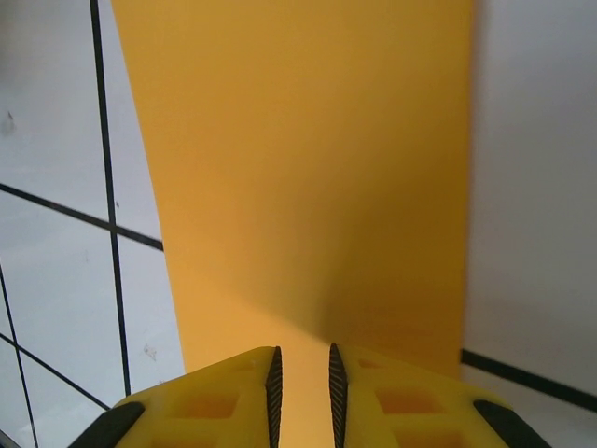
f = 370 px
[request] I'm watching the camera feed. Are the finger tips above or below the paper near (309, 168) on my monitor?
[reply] Below.
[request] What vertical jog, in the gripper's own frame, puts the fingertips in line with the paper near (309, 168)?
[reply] 45 millimeters up.
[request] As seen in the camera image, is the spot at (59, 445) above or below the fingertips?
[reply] Below.
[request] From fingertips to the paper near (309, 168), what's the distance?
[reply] Around 49 millimeters.
